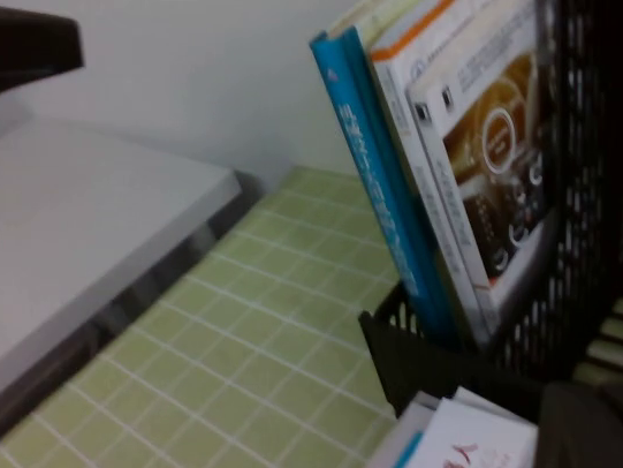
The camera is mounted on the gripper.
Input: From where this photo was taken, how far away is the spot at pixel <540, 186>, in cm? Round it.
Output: Approximately 44 centimeters.
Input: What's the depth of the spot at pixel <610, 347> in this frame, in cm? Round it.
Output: 49 centimeters.
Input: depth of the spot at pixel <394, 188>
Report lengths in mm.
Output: Roughly 395 millimeters.
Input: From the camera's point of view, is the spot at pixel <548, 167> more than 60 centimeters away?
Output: no
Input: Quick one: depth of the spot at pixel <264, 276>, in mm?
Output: 702 millimeters, roughly.
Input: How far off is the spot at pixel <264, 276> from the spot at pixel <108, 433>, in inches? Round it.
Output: It's about 8 inches.
